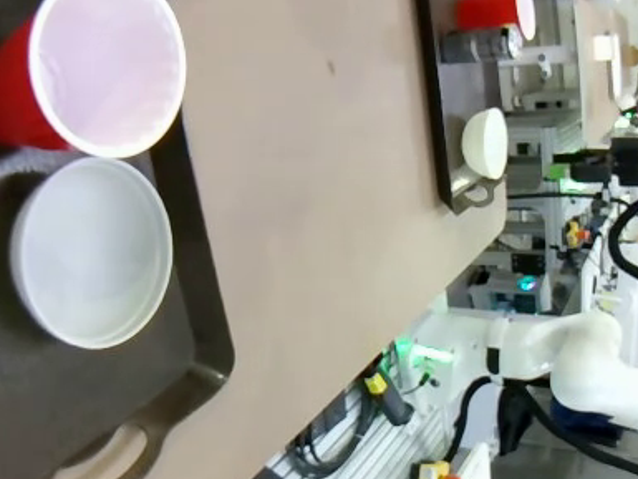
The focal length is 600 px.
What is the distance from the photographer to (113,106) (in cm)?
32.4

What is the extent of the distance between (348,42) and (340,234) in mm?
227

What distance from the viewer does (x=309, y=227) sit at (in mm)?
639

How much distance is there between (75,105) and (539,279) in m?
2.776

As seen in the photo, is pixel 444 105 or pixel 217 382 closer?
pixel 217 382

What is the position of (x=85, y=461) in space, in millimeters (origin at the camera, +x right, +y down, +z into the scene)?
(-180, 162, 410)

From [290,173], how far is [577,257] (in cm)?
241.3

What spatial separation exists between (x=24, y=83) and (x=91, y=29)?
0.250 feet

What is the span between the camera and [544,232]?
8.985ft

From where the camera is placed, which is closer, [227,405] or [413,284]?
[227,405]

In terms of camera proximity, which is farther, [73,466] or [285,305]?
[285,305]

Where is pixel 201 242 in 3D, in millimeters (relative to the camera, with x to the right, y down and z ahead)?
(-93, 2, 468)

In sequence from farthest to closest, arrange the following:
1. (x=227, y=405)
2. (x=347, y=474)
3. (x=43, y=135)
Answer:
(x=347, y=474) → (x=227, y=405) → (x=43, y=135)

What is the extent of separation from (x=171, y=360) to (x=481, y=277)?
2.713 meters

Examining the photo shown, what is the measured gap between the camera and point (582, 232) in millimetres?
2619

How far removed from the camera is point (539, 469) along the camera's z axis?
12.449 feet

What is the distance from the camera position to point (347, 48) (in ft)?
2.257

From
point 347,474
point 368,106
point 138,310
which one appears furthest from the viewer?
point 347,474

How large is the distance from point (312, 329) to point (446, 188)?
1.189ft

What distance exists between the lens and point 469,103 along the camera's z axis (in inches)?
37.42

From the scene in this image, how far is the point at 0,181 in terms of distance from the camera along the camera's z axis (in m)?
0.345

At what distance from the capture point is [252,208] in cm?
56.1

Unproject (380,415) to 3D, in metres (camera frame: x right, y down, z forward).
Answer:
(0.116, 0.339, 1.123)
